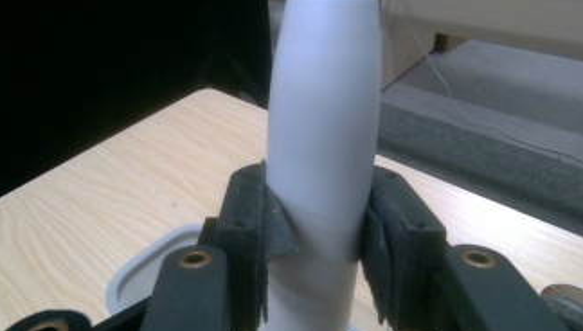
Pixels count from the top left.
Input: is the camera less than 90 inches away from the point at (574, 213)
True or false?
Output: True.
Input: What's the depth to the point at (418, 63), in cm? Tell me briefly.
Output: The distance between the lens and the point at (418, 63) is 189.1 centimeters.
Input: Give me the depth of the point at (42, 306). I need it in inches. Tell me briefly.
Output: The point at (42, 306) has a depth from the camera of 13.4 inches.
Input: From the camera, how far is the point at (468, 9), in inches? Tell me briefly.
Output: The camera sees the point at (468, 9) at a depth of 51.8 inches.
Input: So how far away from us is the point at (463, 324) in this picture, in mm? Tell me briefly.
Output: The distance between the lens and the point at (463, 324) is 61 millimeters.
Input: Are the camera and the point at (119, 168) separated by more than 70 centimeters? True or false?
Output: False.
